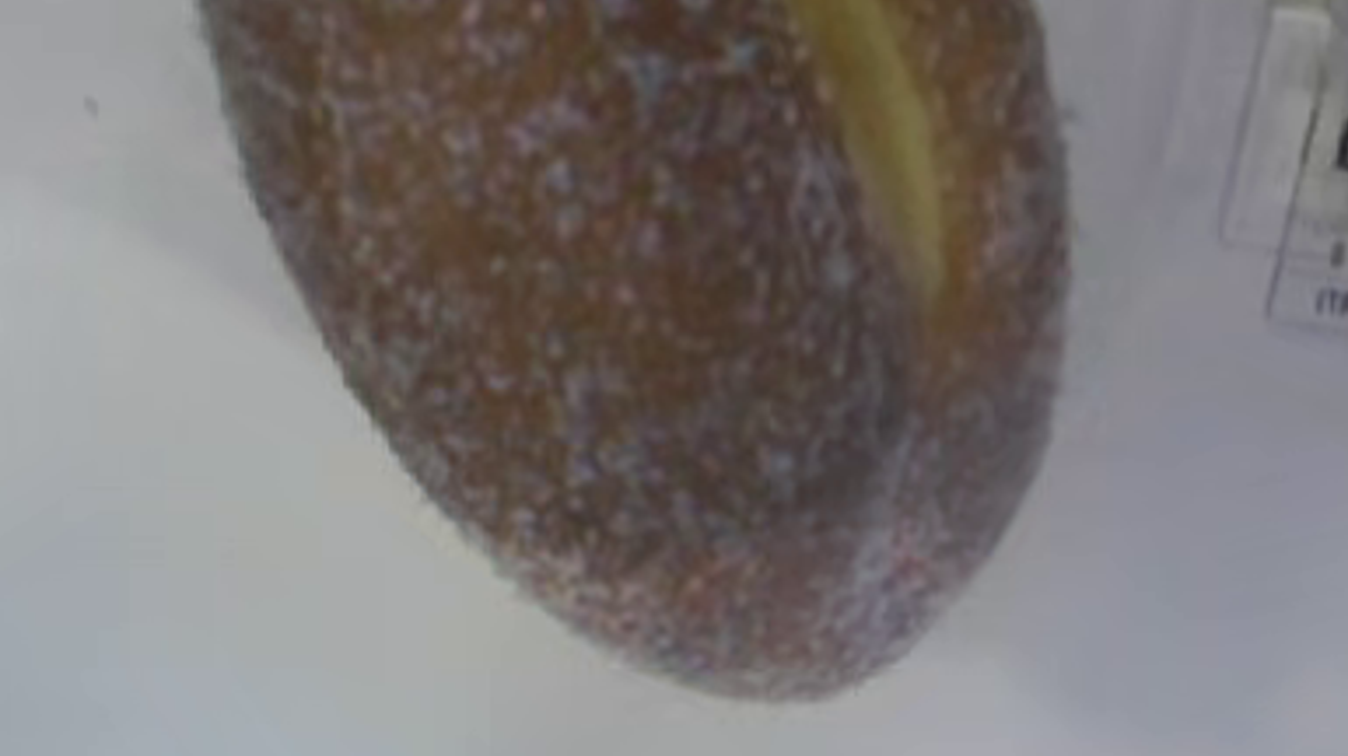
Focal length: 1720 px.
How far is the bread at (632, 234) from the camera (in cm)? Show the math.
Physical size ≈ 5.9 cm
Endpoints: (278, 234), (1066, 234)
Size in the image = 1066 − 278 = 788 px
Distance from the camera = focal length × physical size / size in the image = 1720 × 5.9 / 788 = 12.9 cm
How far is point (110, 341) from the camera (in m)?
0.182
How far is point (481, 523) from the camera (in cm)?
13.6
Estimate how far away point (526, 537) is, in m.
0.135
